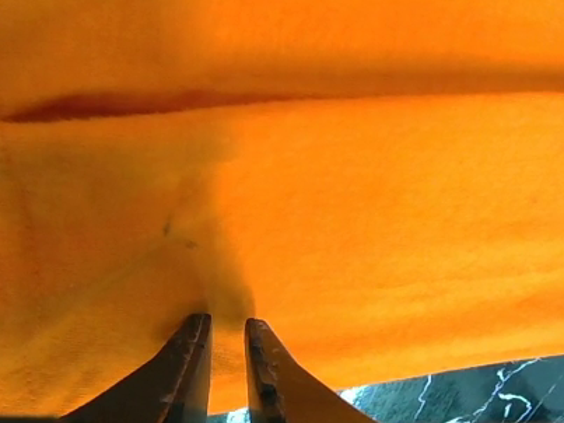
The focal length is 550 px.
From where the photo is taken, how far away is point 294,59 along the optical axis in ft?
0.38

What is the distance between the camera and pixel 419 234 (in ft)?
0.51

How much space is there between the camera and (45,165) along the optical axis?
4.12 inches

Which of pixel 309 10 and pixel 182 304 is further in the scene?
pixel 182 304

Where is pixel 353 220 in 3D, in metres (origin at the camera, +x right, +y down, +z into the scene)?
(0.018, 0.003, 0.145)

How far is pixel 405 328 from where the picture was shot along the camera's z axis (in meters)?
0.18

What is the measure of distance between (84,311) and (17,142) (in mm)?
46

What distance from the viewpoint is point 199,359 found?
113mm

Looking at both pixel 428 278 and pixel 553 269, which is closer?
pixel 428 278

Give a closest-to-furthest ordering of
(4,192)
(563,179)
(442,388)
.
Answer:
(4,192) → (563,179) → (442,388)

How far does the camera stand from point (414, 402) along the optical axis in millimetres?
221

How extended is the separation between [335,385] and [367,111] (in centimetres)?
9.8

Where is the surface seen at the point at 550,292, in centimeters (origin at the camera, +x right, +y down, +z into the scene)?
(9.4, 2.9, 19.8)

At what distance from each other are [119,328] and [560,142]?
0.424 feet

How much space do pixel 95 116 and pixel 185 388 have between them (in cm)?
5.5

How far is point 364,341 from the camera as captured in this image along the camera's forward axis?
0.17 meters

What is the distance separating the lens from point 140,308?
0.13 metres

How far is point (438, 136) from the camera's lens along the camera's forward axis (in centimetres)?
14.1

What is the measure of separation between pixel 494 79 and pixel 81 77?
96 millimetres

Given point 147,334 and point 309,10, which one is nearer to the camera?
point 309,10

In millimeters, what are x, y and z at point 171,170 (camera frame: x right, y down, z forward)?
(-24, -9, 116)

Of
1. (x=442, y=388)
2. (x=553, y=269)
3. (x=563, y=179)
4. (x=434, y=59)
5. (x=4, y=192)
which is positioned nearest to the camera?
(x=4, y=192)

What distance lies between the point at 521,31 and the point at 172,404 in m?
0.11
